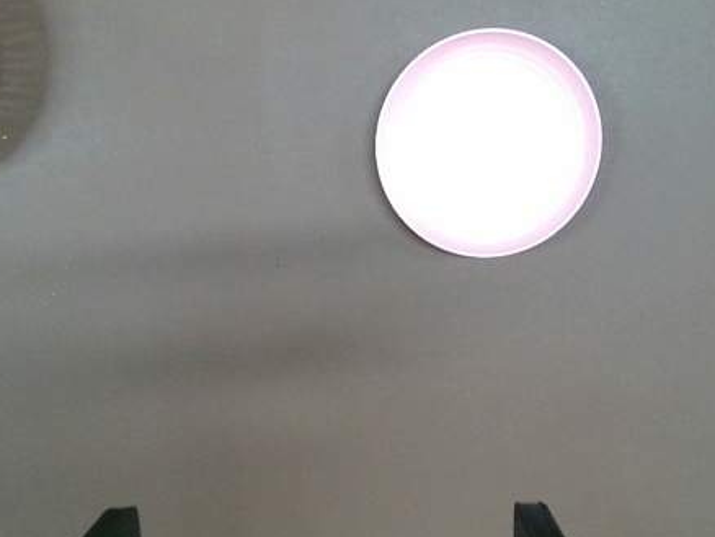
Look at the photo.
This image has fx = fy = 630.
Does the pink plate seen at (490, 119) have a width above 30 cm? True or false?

false

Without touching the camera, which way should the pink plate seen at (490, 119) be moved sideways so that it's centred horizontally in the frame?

left

